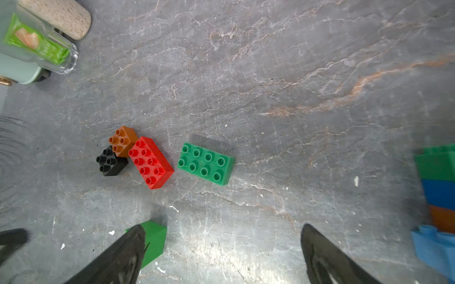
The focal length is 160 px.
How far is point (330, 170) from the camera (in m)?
0.160
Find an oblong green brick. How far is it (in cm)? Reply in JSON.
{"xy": [205, 163], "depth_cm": 18.6}
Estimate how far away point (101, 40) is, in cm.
31.6
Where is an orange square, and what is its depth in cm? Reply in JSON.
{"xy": [122, 140], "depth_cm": 23.3}
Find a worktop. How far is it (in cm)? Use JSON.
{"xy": [271, 73], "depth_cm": 19.4}
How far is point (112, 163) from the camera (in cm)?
23.2
